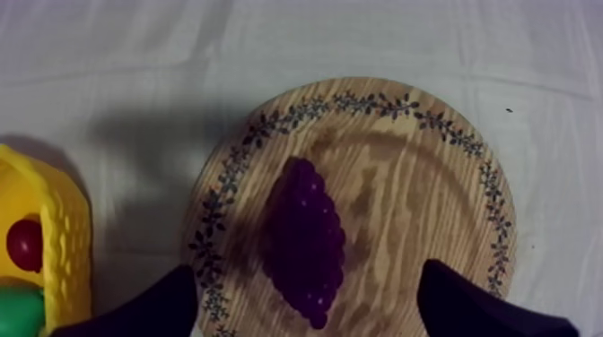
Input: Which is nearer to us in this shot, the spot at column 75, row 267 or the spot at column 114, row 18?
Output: The spot at column 75, row 267
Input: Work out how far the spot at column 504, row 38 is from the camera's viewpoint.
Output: Approx. 348 millimeters
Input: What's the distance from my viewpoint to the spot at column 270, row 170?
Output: Approx. 310 millimeters
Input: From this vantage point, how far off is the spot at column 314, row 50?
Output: Approx. 324 millimeters
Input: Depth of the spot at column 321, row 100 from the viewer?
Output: Approx. 316 millimeters
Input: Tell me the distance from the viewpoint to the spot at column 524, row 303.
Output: Approx. 330 millimeters
